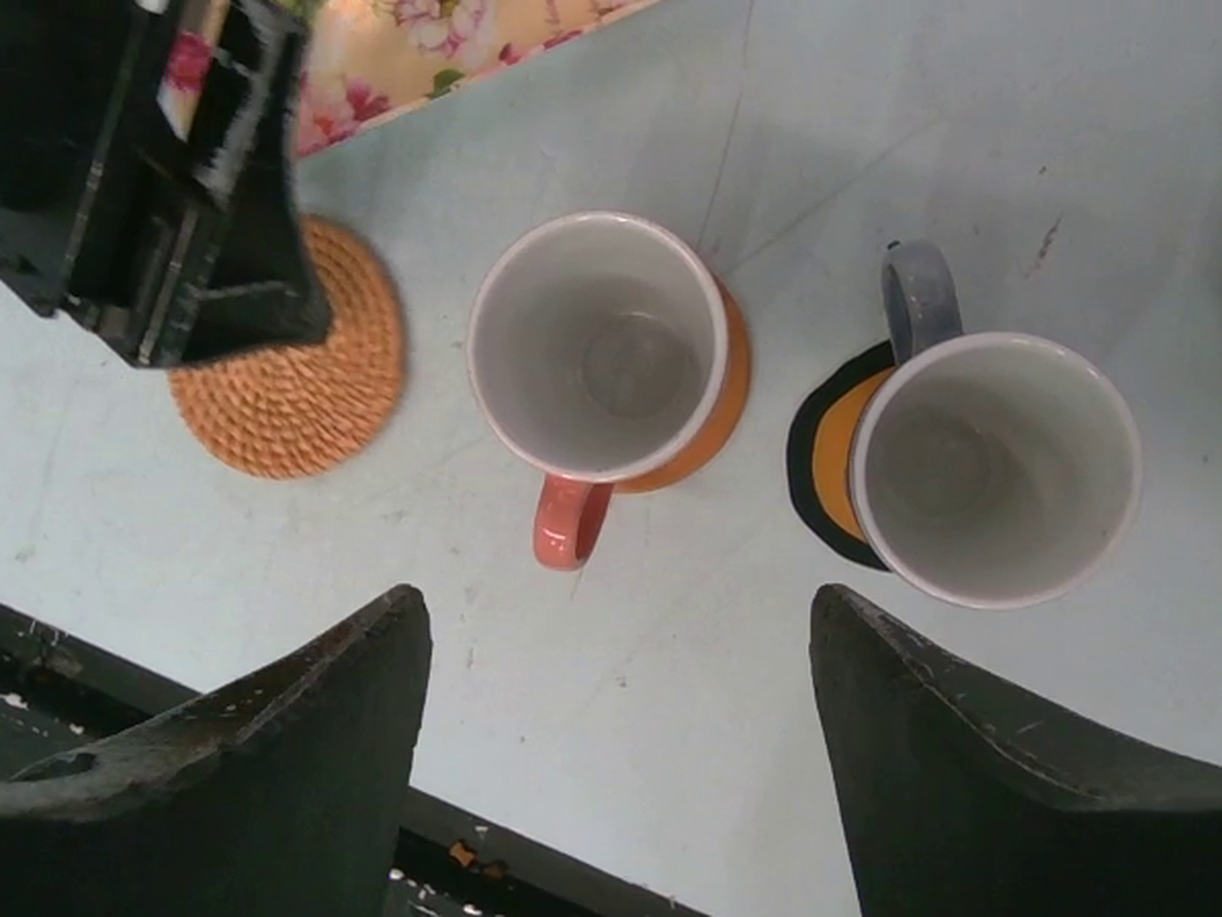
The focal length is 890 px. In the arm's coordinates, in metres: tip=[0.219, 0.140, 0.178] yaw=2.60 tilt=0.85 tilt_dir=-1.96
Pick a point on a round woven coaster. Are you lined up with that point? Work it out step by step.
Round woven coaster: pixel (283, 408)
Going straight down, the gripper lands at: (701, 522)
Offset right in the image ≈ -0.160 m
Offset up in the image ≈ 0.044 m
Image right, in the arm's axes = (cos(yaw), sin(yaw)) = (cos(2.60), sin(2.60)) = (-0.857, 0.516)
Image up, in the arm's axes = (-sin(yaw), cos(yaw)) = (-0.516, -0.857)
Move = offset right × image right + offset up × image up = -0.160 × (-0.857, 0.516) + 0.044 × (-0.516, -0.857) = (0.114, -0.120) m
New position = tip + move = (0.219, 0.140) + (0.114, -0.120) = (0.333, 0.020) m
Length of the move = √(0.114² + (-0.120)²) = 0.166 m
Lined up (within 0.02 m)? 0.166 ≥ 0.02, so no
